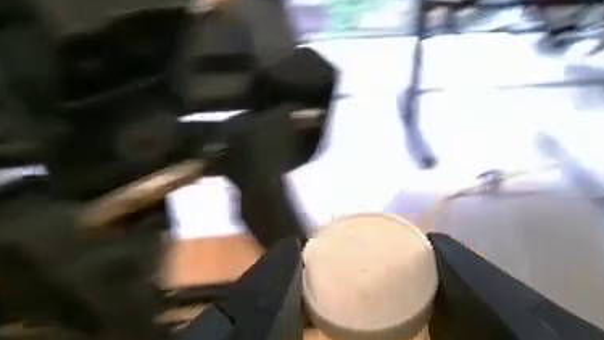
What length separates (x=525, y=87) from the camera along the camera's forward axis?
3.116m

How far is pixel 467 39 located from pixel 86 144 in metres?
3.850

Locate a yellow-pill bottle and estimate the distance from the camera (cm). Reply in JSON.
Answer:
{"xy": [369, 316], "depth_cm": 9.0}

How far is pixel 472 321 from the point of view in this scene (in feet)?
0.245

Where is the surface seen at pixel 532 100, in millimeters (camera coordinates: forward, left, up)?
(2998, -1345, 404)

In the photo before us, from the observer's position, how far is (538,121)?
9.156 feet

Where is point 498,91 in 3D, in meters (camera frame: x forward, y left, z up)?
(3.092, -1.180, 0.474)

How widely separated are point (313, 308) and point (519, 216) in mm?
2258

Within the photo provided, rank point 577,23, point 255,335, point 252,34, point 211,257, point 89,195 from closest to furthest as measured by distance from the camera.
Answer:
point 255,335, point 89,195, point 211,257, point 252,34, point 577,23

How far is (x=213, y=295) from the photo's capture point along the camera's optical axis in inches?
26.18

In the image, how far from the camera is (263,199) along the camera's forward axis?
0.691 feet

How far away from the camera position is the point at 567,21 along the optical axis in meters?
3.469

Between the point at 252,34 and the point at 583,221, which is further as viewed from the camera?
the point at 583,221

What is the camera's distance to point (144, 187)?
0.601 feet

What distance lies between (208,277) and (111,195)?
547 millimetres

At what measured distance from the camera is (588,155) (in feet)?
8.292

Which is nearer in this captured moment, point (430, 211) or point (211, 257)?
point (211, 257)

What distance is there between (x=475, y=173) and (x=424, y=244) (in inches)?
95.76
